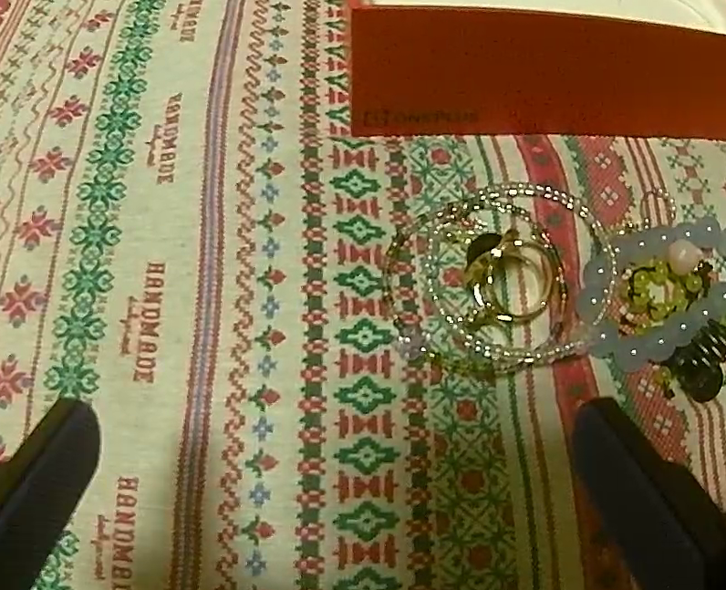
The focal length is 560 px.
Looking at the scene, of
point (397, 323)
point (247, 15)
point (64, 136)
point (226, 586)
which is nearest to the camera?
point (226, 586)

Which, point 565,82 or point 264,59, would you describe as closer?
point 565,82

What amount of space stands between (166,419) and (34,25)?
235mm

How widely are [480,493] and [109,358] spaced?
118 millimetres

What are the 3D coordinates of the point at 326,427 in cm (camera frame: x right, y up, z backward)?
(-1.0, -3.7, -15.3)

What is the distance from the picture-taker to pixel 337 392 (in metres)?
0.158

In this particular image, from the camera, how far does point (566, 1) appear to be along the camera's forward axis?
0.184 metres

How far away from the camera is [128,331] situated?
0.548 feet

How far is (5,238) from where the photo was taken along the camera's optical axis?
0.178 m

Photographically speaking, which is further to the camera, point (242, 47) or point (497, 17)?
point (242, 47)

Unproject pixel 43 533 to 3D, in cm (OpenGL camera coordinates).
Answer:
(-5.3, -4.2, -7.8)

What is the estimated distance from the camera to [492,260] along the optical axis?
17.7 cm

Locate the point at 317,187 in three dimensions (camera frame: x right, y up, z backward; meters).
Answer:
(-0.015, 0.036, -0.184)

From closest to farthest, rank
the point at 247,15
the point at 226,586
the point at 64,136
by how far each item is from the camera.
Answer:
the point at 226,586 → the point at 64,136 → the point at 247,15

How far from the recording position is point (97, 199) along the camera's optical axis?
0.183 m

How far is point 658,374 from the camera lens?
0.165 meters

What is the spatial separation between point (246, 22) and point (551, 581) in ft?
0.769

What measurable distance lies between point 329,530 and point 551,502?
0.205ft

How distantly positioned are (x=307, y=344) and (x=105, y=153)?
109 millimetres

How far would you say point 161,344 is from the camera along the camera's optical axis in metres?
0.166

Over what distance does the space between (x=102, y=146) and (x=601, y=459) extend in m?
0.195

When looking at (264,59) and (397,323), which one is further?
(264,59)

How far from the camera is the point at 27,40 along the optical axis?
0.235 meters
